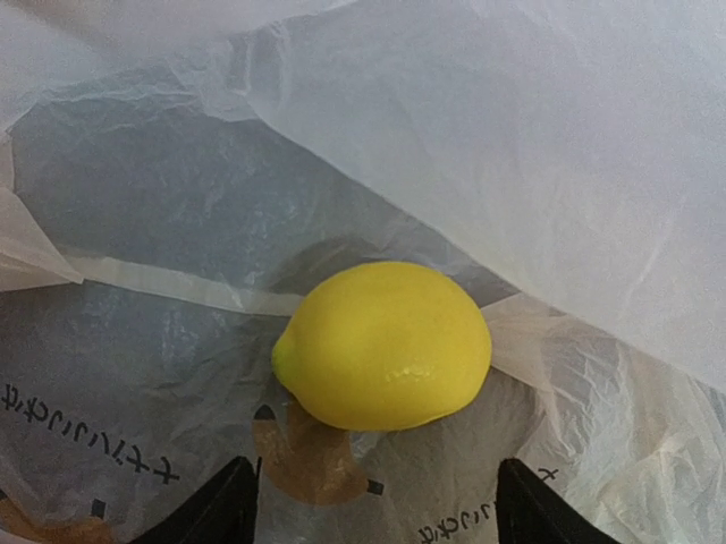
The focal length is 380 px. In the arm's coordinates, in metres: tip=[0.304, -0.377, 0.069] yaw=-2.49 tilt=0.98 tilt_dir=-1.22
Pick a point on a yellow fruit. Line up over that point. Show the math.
Yellow fruit: at (389, 380)
Going straight down, the gripper lands at: (318, 476)
Offset right in the image ≈ 0.004 m
Offset up in the image ≈ 0.028 m
Image right, in the arm's axes = (cos(yaw), sin(yaw)) = (cos(-2.49), sin(-2.49)) = (-0.795, -0.606)
Image up, in the arm's axes = (-sin(yaw), cos(yaw)) = (0.606, -0.795)
Move = offset right × image right + offset up × image up = 0.004 × (-0.795, -0.606) + 0.028 × (0.606, -0.795) = (0.014, -0.025) m
Goal = tip + move = (0.304, -0.377) + (0.014, -0.025) = (0.318, -0.402) m
Distance to move = √(0.014² + (-0.025)²) = 0.029 m
Already lined up (within 0.02 m)? 0.029 ≥ 0.02, so no
